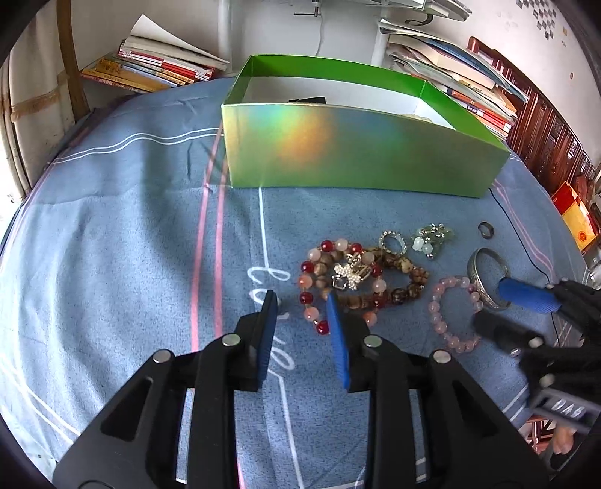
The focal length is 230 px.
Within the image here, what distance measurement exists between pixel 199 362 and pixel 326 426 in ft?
0.25

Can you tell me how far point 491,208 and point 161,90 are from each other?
562 mm

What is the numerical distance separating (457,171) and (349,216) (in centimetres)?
12.0

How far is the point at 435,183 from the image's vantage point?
0.616 feet

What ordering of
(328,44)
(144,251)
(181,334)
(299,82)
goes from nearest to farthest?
(181,334), (144,251), (299,82), (328,44)

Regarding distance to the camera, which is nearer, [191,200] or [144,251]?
[144,251]

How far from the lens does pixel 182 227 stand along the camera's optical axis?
15.3 cm

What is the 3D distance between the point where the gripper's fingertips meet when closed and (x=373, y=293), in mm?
44

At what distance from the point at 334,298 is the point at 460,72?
1.468 ft

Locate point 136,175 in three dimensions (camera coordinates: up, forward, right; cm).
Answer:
(6.1, 17.6, -15.8)

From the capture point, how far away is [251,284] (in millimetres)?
135

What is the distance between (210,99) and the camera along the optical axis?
28.9 centimetres

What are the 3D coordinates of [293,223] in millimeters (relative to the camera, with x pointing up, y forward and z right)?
(11, 164, -5)

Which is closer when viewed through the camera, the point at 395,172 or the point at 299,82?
the point at 395,172

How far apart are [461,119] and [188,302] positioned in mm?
350

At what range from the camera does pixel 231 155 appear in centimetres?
15.1

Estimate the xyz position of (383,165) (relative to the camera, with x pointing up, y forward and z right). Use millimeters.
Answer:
(58, 169, 66)

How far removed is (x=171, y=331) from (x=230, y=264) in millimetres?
57

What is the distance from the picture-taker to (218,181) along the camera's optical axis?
18.2 cm

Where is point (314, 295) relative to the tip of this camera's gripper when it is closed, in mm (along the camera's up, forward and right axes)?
(2, 2, 9)

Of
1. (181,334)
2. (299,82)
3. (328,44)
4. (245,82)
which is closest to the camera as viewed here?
(181,334)

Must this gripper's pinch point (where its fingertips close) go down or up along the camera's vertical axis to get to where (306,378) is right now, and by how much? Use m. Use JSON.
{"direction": "down", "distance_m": 0.038}

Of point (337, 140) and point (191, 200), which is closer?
point (337, 140)

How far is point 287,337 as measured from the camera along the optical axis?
11.8cm

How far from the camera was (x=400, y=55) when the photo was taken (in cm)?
30.7

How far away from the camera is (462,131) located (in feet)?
0.72

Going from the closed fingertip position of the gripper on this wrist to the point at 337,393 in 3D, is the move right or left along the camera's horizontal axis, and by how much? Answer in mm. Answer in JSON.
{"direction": "right", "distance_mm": 20}
